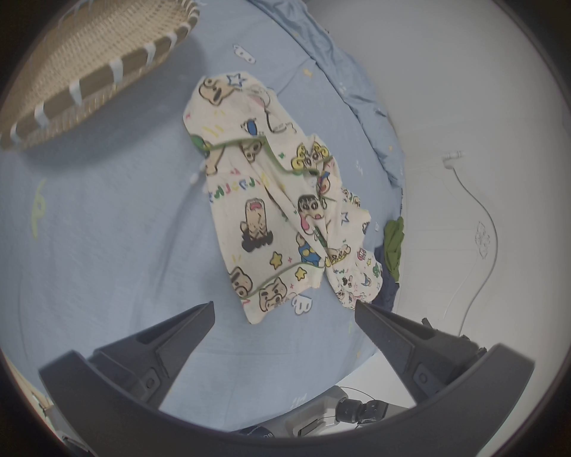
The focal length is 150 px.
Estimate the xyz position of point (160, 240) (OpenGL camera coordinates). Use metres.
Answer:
(-0.115, -0.010, -0.119)

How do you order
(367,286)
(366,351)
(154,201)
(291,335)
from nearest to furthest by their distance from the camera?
(154,201), (291,335), (367,286), (366,351)

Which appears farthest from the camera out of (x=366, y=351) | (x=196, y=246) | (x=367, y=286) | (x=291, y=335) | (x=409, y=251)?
(x=409, y=251)

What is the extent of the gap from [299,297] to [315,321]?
0.247ft

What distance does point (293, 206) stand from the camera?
0.190 metres

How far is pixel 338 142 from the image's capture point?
34.4cm

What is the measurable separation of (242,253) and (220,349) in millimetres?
123

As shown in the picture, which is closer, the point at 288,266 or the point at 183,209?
the point at 183,209

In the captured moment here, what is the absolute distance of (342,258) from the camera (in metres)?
0.254

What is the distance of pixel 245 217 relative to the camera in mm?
173

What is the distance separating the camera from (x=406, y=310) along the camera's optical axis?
0.687 meters

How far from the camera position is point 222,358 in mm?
148

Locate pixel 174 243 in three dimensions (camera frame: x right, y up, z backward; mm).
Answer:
(-105, -14, -127)

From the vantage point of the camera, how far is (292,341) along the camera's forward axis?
22.5 cm

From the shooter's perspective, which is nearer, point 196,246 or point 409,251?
point 196,246

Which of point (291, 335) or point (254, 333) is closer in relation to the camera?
point (254, 333)

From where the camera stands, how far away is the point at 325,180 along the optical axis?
22.1cm

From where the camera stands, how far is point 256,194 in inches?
6.78

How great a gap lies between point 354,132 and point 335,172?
0.329 meters

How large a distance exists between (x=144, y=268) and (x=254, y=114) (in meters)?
0.185

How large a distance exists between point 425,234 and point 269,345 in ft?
3.591

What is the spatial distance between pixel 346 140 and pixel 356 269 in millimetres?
346

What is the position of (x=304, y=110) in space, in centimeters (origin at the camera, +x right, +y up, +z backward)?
(4.1, 24.1, -26.5)
